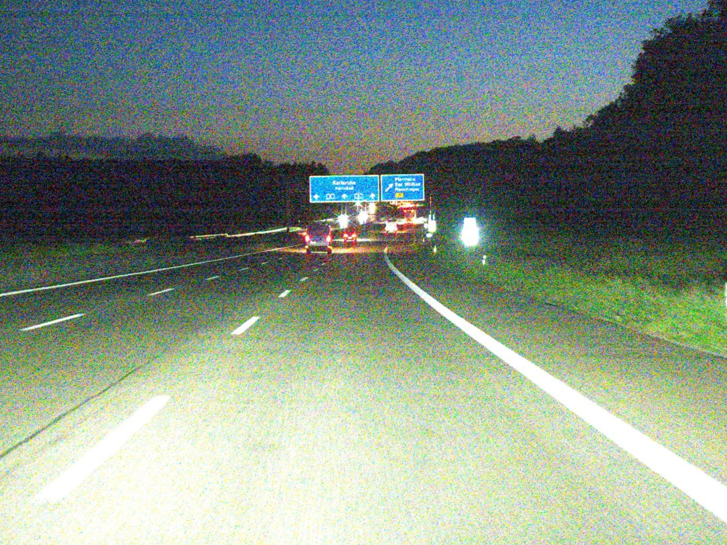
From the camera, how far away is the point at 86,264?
63500 mm

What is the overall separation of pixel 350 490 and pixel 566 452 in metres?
2.81

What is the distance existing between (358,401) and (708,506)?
22.6 ft

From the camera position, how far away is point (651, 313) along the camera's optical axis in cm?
3523

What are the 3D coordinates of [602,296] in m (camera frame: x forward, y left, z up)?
(43.77, -6.02, -0.60)

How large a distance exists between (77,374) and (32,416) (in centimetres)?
461

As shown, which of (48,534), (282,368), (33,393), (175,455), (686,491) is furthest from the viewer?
(282,368)

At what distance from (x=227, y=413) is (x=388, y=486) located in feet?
15.7

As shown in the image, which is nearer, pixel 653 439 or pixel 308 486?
pixel 308 486

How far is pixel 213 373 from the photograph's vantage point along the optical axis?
2032cm

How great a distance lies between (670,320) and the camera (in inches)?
1194

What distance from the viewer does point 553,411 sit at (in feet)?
53.6

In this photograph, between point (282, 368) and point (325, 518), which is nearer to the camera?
point (325, 518)

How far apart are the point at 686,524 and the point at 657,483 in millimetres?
1739

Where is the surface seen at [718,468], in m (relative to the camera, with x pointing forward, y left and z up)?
(12.25, -2.50, -1.38)

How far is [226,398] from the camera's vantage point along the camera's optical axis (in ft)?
55.8

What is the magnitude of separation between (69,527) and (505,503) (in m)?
2.65

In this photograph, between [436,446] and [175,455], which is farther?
[436,446]

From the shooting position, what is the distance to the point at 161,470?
11.7 metres

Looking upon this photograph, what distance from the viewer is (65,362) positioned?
71.8ft

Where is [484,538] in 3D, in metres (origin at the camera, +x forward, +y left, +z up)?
(9.16, -0.64, -1.39)

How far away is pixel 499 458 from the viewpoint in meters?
12.6

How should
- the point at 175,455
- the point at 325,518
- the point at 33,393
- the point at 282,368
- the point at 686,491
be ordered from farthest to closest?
1. the point at 282,368
2. the point at 33,393
3. the point at 175,455
4. the point at 686,491
5. the point at 325,518
